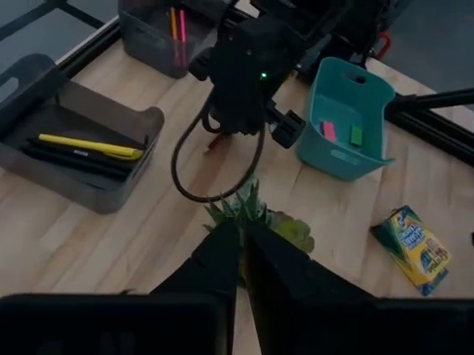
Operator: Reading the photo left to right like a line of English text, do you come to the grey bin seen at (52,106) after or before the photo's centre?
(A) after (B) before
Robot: B
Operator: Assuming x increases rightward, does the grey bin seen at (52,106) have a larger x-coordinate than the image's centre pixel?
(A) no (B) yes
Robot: A
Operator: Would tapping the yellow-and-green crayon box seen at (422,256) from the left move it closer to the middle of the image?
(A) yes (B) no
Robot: B
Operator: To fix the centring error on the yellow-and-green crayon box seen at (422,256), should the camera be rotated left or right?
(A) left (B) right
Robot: B
